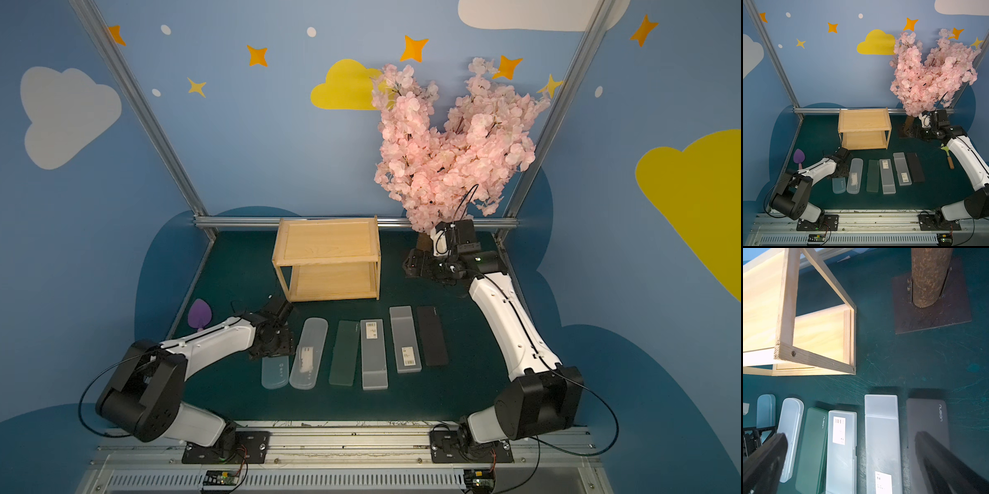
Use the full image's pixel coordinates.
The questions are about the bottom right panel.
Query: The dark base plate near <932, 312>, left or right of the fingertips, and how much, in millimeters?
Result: Right 183 millimeters.
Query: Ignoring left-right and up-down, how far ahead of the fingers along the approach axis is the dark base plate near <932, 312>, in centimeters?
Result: 25.8 centimeters.
